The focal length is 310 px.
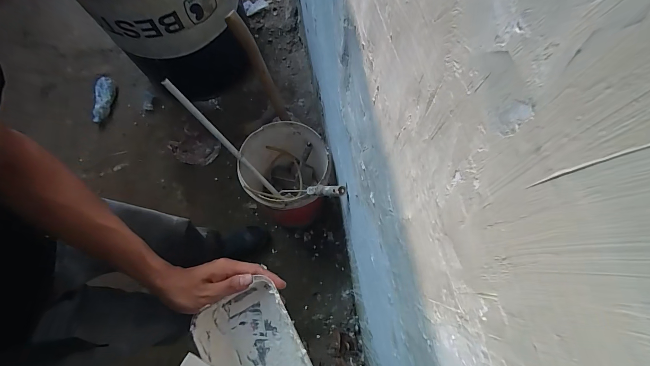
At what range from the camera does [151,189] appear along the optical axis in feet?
4.81

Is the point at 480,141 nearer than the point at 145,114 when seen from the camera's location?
Yes

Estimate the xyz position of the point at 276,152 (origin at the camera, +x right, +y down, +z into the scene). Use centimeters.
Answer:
(-20.3, -12.7, 128.1)

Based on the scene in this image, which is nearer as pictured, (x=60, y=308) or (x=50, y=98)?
(x=60, y=308)

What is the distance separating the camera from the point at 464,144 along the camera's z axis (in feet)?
0.62

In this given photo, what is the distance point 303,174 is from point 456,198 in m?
1.19

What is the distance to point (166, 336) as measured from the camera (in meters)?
0.75

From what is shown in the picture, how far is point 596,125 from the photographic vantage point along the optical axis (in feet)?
0.33

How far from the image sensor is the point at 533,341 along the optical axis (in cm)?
15.3

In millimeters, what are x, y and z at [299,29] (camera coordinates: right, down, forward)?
(-142, -846, 1689)

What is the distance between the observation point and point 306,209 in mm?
1360

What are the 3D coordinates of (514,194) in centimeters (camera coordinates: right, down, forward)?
(9.2, 0.6, 14.9)

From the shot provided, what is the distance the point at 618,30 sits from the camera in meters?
0.09

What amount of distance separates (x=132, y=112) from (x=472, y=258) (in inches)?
71.49

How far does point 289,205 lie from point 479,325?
83.1cm

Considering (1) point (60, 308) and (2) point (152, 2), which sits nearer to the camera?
(1) point (60, 308)

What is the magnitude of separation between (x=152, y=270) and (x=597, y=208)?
42.3cm

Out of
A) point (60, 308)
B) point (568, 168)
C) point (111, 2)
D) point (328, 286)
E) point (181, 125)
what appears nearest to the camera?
point (568, 168)

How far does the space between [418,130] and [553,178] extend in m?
0.14

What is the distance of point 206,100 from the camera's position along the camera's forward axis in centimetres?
157.6

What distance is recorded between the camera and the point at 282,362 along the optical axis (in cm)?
40.0

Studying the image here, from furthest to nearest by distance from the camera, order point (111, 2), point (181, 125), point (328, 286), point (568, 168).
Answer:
point (181, 125), point (328, 286), point (111, 2), point (568, 168)

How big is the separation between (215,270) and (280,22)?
1.71 meters
